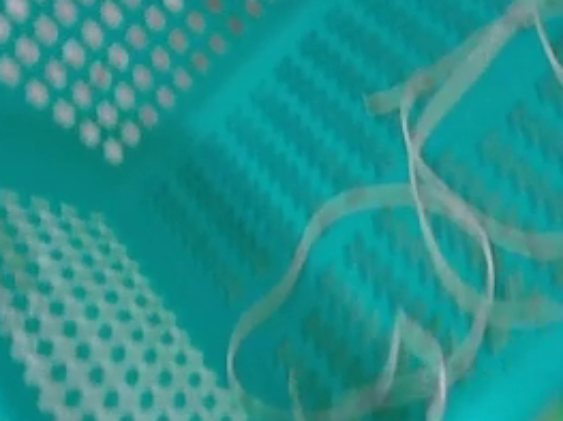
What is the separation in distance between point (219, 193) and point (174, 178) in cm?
2.6

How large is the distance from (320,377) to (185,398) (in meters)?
0.05

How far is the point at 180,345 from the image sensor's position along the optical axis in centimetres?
30.4

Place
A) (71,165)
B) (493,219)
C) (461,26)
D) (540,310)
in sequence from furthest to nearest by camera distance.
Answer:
(71,165) > (461,26) > (493,219) > (540,310)

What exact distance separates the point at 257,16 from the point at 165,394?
17.1 centimetres

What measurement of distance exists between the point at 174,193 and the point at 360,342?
0.384 ft

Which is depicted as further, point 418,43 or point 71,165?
point 71,165

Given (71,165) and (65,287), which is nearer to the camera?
(65,287)

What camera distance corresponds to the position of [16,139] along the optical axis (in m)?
0.34

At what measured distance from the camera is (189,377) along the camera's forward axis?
288 millimetres

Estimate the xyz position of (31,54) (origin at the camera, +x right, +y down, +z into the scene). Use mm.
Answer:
(-94, -58, 333)

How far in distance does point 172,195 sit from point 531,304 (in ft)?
0.55

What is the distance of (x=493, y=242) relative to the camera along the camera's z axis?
0.918 ft

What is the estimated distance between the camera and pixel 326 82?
34.6 centimetres

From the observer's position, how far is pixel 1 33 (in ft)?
1.07

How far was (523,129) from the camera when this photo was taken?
0.954ft

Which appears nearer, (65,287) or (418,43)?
(65,287)

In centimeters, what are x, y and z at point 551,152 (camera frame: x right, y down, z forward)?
(9.4, -2.0, 28.4)

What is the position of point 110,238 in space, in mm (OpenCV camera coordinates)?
(-68, 12, 345)

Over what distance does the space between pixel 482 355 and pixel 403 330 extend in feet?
0.10

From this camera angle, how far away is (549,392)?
15.1cm

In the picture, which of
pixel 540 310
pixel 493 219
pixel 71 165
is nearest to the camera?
pixel 540 310

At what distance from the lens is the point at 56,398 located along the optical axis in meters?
0.24
